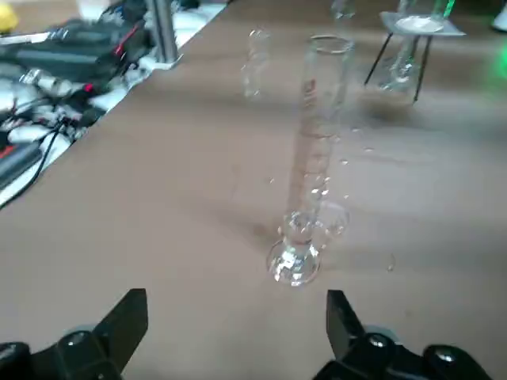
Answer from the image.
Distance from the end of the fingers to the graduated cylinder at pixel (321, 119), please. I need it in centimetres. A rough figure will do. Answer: 14
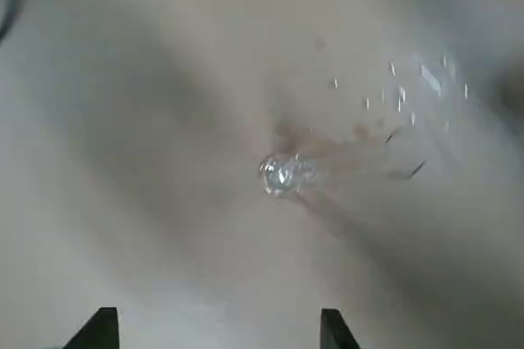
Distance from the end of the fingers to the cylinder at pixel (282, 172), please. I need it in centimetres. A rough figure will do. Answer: 32
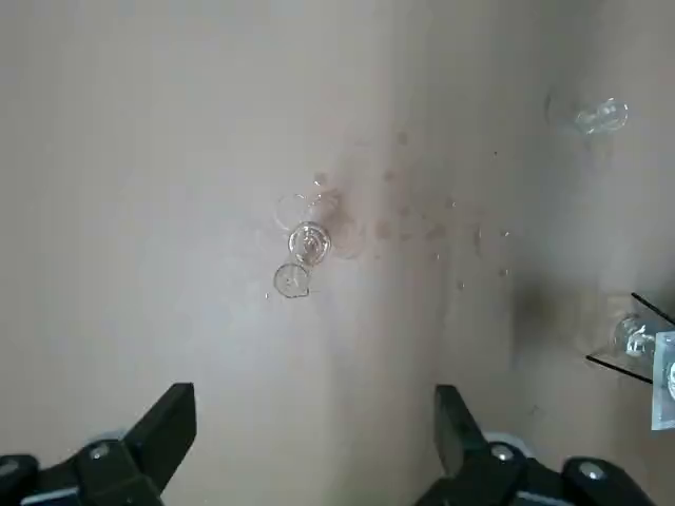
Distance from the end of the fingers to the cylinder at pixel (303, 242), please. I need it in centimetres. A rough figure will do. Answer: 44
